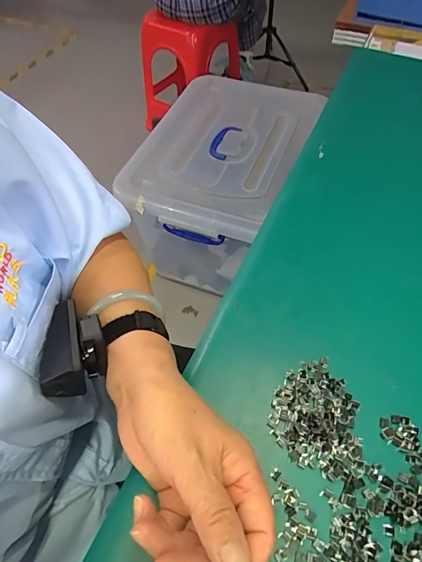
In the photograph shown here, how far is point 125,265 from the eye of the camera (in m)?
0.334

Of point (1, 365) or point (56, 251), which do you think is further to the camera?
point (56, 251)

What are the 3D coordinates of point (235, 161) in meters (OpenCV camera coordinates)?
(0.066, -0.325, 1.001)

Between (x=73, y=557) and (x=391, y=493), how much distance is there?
30.3 centimetres

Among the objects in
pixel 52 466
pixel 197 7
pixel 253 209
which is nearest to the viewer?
pixel 52 466

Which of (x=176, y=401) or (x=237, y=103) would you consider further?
(x=237, y=103)

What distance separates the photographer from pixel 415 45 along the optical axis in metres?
0.623

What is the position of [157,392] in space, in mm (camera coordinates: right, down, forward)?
(-33, 68, 224)

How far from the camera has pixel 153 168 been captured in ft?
3.261

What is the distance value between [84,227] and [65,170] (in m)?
0.049

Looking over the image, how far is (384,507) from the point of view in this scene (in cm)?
25.6

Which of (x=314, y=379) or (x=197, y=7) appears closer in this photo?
(x=314, y=379)

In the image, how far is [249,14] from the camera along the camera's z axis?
149.2 centimetres

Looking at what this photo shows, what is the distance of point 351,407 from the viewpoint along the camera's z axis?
0.295 m

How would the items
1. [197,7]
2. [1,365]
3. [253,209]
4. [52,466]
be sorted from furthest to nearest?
1. [197,7]
2. [253,209]
3. [52,466]
4. [1,365]

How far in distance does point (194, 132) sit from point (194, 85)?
0.217 meters

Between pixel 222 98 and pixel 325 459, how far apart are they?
1.164 meters

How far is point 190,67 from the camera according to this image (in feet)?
4.584

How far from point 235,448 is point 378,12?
80.8 cm

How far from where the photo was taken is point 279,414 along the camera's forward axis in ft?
0.962

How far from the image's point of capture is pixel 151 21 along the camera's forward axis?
1.445 meters

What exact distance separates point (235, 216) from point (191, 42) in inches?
33.67

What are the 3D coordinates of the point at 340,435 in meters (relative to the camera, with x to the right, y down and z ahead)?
(0.098, 0.117, 0.279)
